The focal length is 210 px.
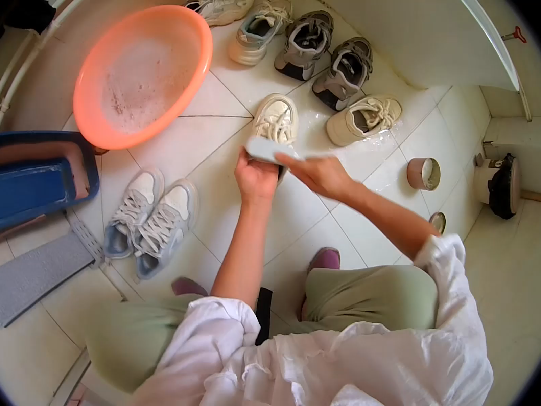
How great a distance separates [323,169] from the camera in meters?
0.348

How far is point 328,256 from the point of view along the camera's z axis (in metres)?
0.508

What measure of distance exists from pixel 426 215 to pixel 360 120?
1.377 feet

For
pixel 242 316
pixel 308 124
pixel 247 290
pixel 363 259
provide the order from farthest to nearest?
pixel 363 259 → pixel 308 124 → pixel 247 290 → pixel 242 316

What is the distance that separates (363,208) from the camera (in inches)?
13.57

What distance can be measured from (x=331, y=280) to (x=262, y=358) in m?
0.204

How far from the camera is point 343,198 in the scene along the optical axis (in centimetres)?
35.5

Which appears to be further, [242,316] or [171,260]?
[171,260]

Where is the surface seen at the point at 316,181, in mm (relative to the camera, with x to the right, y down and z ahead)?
(79, -36, 352)

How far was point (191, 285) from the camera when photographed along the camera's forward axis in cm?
48.7

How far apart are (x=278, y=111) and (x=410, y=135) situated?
44.6cm

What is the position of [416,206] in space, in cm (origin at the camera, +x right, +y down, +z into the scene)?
(48.2, 1.0, 56.1)

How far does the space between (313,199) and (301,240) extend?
0.111 metres

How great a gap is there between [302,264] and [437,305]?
0.394 m

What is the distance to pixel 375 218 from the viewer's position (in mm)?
338

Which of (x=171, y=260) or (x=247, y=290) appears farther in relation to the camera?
(x=171, y=260)

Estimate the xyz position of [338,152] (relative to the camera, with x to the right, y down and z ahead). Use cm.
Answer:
(17.8, -13.0, 50.7)

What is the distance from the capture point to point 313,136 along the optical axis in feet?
1.600

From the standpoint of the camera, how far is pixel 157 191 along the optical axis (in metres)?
0.438

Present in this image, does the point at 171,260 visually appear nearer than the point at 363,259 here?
Yes

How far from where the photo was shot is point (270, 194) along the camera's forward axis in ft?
1.227

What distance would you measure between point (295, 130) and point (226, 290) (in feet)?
1.164

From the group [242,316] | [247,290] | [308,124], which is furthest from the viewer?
[308,124]
